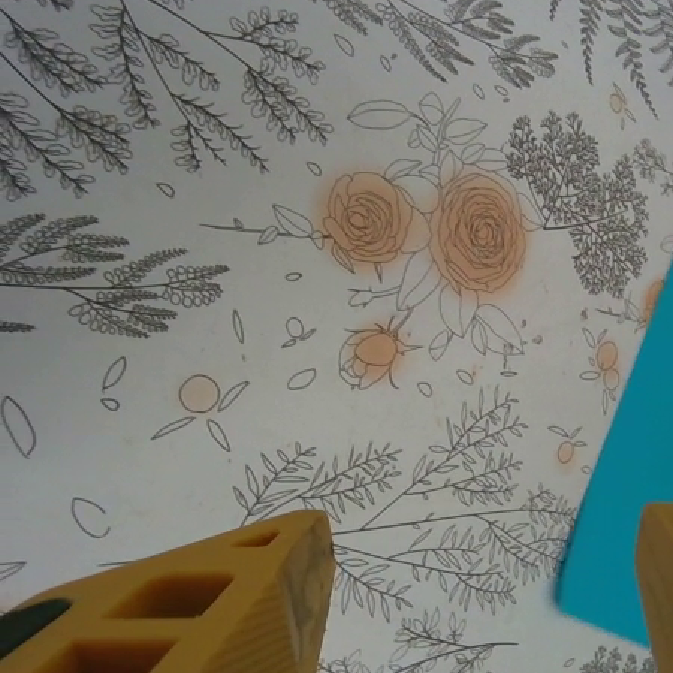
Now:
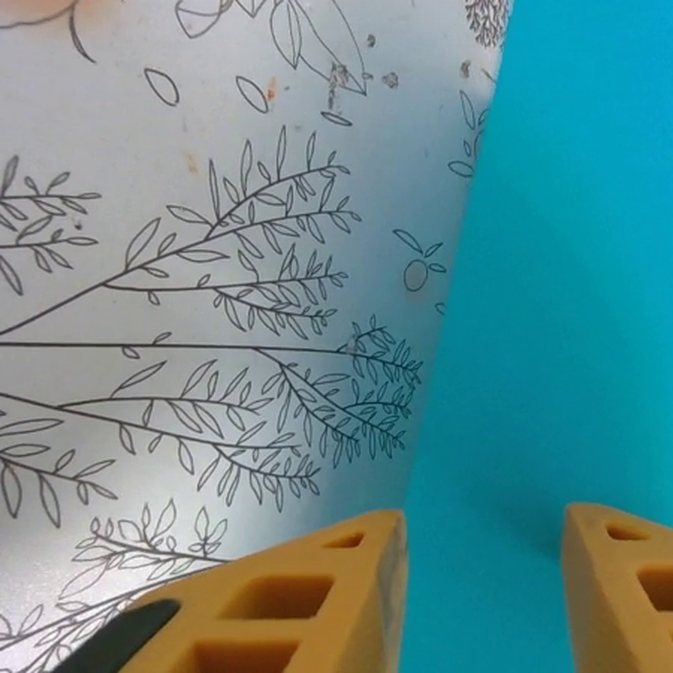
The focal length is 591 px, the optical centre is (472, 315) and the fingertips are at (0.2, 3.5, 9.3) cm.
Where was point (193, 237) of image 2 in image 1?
[441, 459]
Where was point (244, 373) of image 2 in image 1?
[469, 530]
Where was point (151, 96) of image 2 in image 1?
[420, 395]
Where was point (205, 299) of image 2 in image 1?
[448, 492]
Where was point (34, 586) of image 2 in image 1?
[379, 654]
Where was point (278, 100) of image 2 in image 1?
[478, 375]
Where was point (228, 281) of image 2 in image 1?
[458, 480]
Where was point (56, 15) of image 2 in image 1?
[384, 374]
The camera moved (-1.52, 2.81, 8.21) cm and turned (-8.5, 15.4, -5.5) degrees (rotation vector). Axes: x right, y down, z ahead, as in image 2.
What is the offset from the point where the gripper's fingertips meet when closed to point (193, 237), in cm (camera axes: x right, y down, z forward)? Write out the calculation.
In image 1: (441, 459)
Lens distortion: small
Corrected for the turn = (441, 459) rotated by (8.5, -15.4, 5.5) degrees = (268, 362)
Shift in y = 362 - 237 = 125 px
Pixels from centre = 362 - 315 = 47 px
Depth = (focal length · move down - pixels from centre · move ahead) / shift = (591 · 2.81 - 47 · 8.21) / 125 = (1660.71 - 385.87) / 125 = 1274.84 / 125 = 10.2 cm
Right of the camera = (x - centre x) · depth / focal length = (193 - 472) · 10.2 / 591 = -4.8 cm
Down from the camera = (y - centre y) · depth / focal length = (237 - 315) · 10.2 / 591 = -1.3 cm
From the fingertips = (right, down, depth) - fingertips = (-4.8, -1.3, 10.2) - (0.2, 3.5, 9.3) = (-5.0, -4.8, 0.9) cm
Between the fingers? no
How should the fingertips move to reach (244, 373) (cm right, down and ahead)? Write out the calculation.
In image 1: (469, 530)
Lens distortion: small
Corrected for the turn = (469, 530) rotated by (8.5, -15.4, 5.5) degrees = (293, 433)
Shift in y = 433 - 373 = 60 px
Pixels from centre = 433 - 315 = 118 px
Depth = (focal length · move down - pixels from centre · move ahead) / shift = (591 · 2.81 - 118 · 8.21) / 60 = (1660.71 - 968.78) / 60 = 691.93 / 60 = 11.5 cm
Right of the camera = (x - centre x) · depth / focal length = (244 - 472) · 11.5 / 591 = -4.4 cm
Down from the camera = (y - centre y) · depth / focal length = (373 - 315) · 11.5 / 591 = 1.1 cm
From the fingertips = (right, down, depth) - fingertips = (-4.4, 1.1, 11.5) - (0.2, 3.5, 9.3) = (-4.6, -2.4, 2.2) cm
Between the fingers? no
